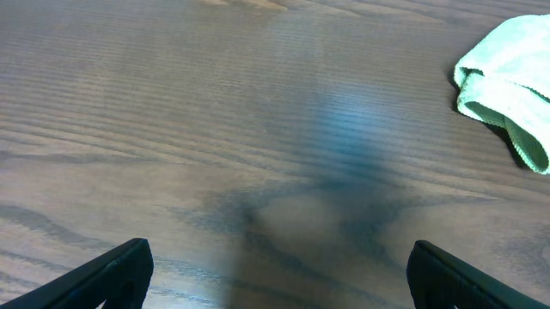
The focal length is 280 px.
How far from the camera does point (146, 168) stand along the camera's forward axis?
0.214 metres

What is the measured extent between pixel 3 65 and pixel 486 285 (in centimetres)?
37.8

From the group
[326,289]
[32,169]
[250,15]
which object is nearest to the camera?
[326,289]

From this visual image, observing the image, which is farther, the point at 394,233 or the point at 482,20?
the point at 482,20

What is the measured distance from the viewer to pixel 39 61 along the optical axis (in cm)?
26.0

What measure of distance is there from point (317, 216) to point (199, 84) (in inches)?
5.98

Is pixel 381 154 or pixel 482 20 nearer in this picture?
pixel 381 154

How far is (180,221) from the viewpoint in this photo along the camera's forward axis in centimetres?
19.7

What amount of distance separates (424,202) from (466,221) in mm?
30

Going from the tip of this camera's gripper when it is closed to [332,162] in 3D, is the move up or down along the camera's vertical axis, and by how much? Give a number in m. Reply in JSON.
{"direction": "up", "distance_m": 0.028}

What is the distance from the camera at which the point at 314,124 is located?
22.9cm

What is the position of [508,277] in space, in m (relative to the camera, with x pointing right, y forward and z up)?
(0.150, 0.179, -0.080)

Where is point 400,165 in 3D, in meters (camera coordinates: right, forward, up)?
(0.094, 0.213, -0.008)

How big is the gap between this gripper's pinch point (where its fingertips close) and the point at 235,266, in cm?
10.1

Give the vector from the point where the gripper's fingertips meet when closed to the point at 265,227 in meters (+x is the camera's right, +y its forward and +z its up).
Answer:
(-0.008, 0.099, -0.017)

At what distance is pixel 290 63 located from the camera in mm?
256

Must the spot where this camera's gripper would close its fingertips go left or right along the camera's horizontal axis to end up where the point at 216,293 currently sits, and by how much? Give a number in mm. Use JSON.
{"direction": "left", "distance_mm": 38}

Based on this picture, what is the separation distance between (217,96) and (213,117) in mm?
21

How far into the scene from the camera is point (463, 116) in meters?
0.231

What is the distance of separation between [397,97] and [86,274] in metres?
0.241

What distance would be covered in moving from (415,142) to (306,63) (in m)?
0.117

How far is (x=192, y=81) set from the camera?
24.8 centimetres

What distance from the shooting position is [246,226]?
19.5cm

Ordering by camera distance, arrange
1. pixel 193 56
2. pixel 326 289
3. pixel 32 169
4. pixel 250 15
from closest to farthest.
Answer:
pixel 326 289, pixel 32 169, pixel 193 56, pixel 250 15

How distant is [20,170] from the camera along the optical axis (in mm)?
214

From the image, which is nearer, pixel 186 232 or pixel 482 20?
pixel 186 232

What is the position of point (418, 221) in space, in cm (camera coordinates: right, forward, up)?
(9.9, 19.5, -4.7)
